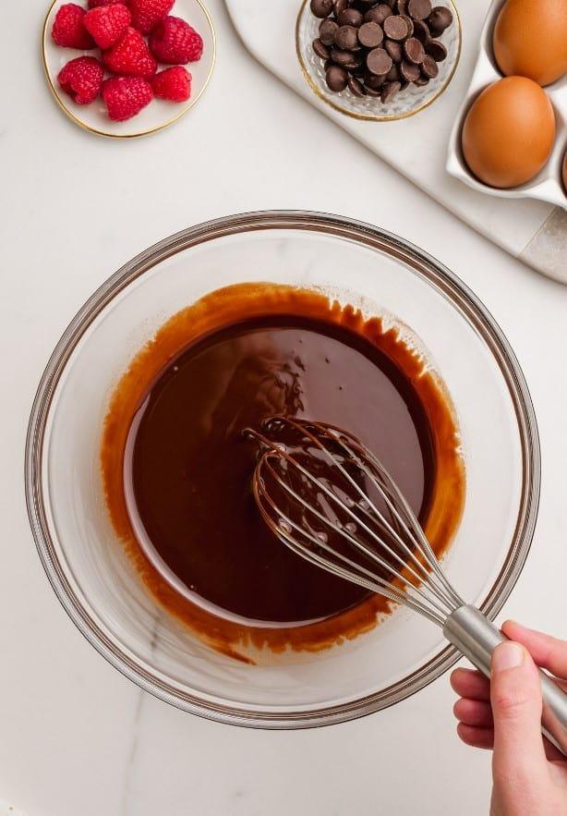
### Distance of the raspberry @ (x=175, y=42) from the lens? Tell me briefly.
0.590 metres.

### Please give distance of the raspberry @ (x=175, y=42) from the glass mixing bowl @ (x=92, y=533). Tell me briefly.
~0.233 metres

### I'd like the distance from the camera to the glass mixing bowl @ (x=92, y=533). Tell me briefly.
Estimated at 0.569 metres.

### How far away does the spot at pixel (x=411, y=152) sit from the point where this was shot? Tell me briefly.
Estimated at 0.594 metres.

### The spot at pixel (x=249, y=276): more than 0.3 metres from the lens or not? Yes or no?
yes

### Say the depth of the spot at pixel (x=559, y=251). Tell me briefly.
Looks like 0.590 metres.

